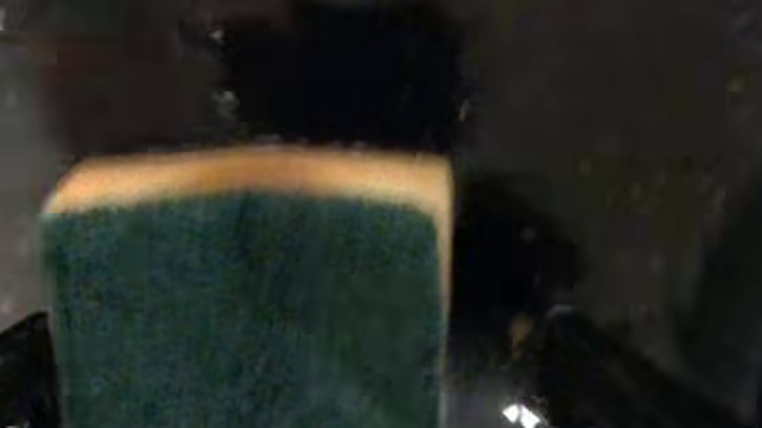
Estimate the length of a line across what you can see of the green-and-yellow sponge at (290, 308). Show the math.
Physical size ≈ 5.1 cm
Edges: (52, 308), (449, 308)
Size in the image = 449 - 52 = 397 px
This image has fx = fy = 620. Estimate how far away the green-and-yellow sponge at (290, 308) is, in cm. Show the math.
Depth = focal length × physical size / size in the image = 620 × 5.1 / 397 = 8.0 cm
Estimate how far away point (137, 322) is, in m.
0.079
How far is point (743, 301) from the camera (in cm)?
10.1
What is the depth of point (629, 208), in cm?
10.0
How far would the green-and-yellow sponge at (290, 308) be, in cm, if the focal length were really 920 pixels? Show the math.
Depth = focal length × physical size / size in the image = 920 × 5.1 / 397 = 11.8 cm
